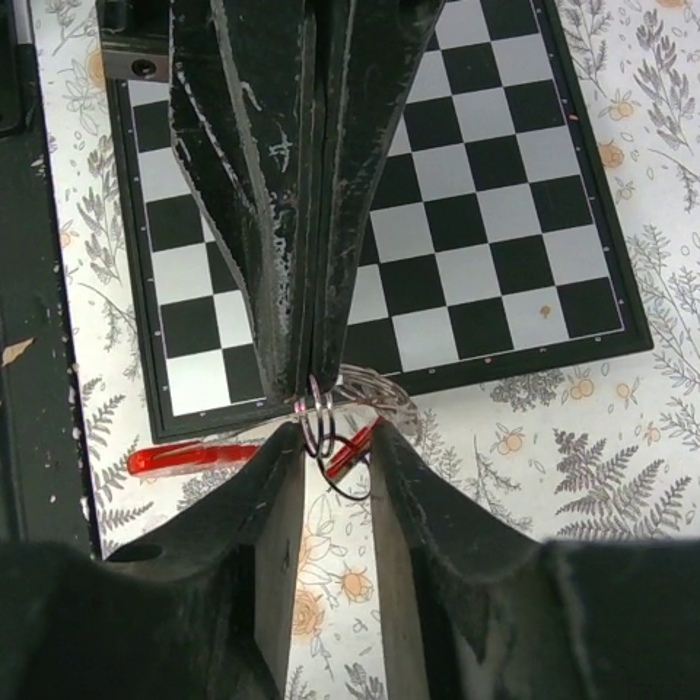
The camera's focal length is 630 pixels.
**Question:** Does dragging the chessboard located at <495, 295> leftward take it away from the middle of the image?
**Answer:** no

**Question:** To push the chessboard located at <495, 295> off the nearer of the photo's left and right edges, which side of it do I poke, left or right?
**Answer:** left

